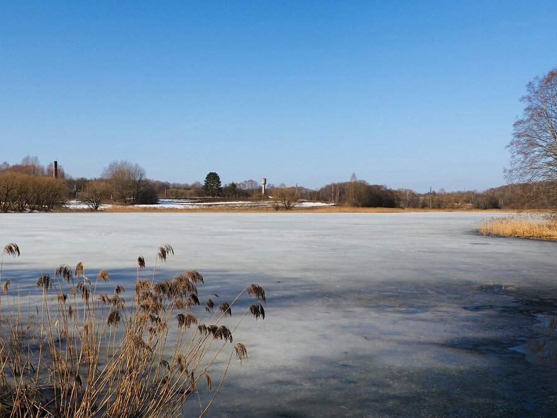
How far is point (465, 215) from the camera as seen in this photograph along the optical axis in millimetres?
36314

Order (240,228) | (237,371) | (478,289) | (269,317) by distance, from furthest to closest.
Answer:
(240,228)
(478,289)
(269,317)
(237,371)

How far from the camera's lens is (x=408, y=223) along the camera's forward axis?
24078 millimetres

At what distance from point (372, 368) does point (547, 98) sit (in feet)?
56.3

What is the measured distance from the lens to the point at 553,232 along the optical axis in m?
16.5

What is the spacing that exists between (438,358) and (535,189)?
16.3 m

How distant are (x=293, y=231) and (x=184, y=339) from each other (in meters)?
13.6

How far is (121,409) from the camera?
2415mm

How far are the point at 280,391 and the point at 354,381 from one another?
0.55 meters

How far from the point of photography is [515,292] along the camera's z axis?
269 inches

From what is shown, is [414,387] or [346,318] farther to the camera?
[346,318]

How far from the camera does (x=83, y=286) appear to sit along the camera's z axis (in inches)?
114

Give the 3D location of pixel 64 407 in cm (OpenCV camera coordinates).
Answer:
(-105, 97, 236)

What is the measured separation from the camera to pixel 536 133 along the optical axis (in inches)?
708

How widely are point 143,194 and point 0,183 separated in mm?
16311

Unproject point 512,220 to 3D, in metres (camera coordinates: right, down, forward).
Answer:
(8.58, 0.43, 18.91)

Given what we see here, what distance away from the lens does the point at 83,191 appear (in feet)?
169

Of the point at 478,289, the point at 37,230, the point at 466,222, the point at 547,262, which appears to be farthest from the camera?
the point at 466,222

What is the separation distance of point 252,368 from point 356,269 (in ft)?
17.2

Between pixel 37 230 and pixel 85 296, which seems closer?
pixel 85 296

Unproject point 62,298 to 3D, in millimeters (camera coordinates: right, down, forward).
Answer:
(-1352, 557, 3017)

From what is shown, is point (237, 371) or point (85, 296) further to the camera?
point (237, 371)

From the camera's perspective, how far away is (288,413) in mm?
2827
